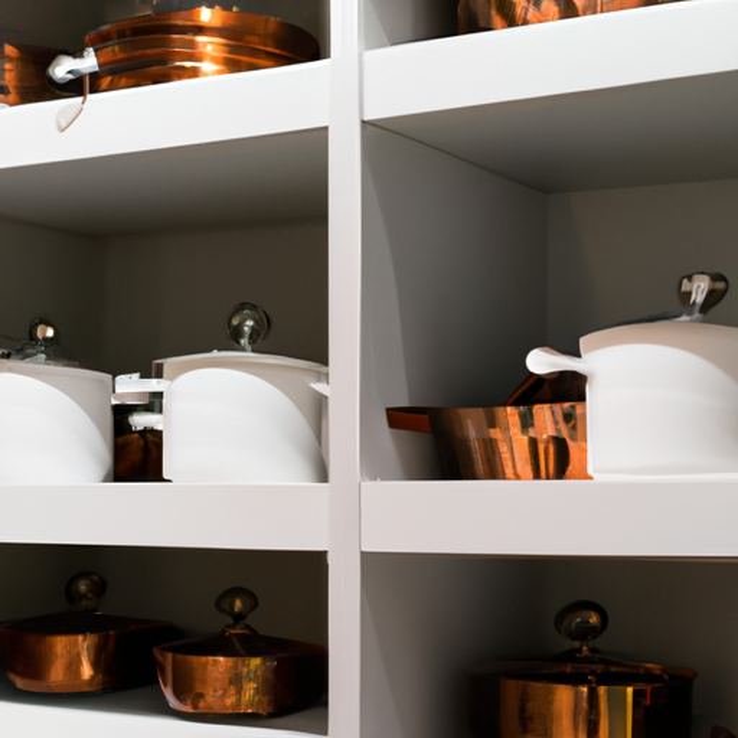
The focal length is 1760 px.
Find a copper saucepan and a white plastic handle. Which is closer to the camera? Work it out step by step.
Copper saucepan: pixel (185, 49), depth ≈ 198.7 cm
White plastic handle: pixel (554, 362), depth ≈ 176.6 cm
Comparison: 176.6 < 198.7
Closer: white plastic handle
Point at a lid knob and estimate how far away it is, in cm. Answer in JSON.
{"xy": [581, 621], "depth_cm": 196.5}
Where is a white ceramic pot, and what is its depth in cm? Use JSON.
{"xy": [244, 418], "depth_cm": 191.0}
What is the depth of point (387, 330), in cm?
184.5
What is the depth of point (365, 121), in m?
1.836
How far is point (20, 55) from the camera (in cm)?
213.9
